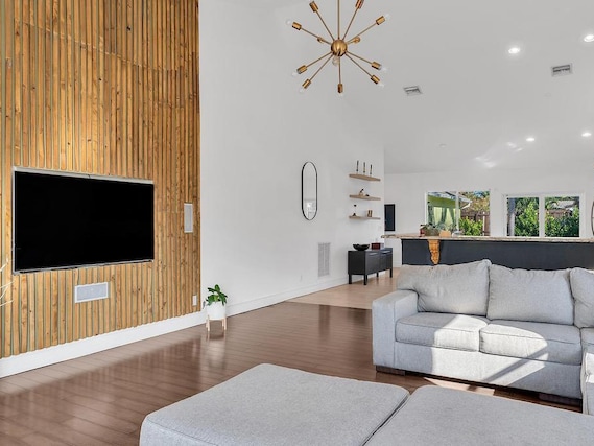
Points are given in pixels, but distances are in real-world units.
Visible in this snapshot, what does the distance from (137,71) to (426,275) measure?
3.56 m

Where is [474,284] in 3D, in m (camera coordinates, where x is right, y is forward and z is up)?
(1.46, 3.76, -0.51)

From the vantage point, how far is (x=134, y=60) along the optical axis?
4816 mm

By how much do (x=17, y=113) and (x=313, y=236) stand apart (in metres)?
5.04

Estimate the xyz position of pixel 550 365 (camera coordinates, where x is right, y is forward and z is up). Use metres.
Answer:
(1.67, 2.98, -0.93)

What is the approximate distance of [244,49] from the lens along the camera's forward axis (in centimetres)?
639

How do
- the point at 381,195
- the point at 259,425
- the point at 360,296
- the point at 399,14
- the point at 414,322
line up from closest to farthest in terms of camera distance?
1. the point at 259,425
2. the point at 414,322
3. the point at 399,14
4. the point at 360,296
5. the point at 381,195

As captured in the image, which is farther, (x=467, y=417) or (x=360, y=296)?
(x=360, y=296)

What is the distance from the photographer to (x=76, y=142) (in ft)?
14.0

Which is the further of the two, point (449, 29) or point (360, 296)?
point (360, 296)

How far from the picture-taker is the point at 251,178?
6.48 m

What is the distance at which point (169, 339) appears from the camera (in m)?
4.85

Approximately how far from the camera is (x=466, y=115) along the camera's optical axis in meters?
8.46

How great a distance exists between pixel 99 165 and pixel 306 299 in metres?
3.91

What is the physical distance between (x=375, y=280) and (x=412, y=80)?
405cm

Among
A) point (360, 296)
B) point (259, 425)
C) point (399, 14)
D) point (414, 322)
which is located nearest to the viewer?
point (259, 425)

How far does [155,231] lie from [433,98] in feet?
17.8

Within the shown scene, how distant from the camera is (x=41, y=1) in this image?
400 cm

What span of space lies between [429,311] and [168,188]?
3102mm

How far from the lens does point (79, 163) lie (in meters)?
4.28

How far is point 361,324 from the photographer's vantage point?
544 centimetres

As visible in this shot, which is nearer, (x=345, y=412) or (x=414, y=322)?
(x=345, y=412)

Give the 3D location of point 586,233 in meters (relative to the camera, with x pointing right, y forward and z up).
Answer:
(6.69, 10.48, -0.24)
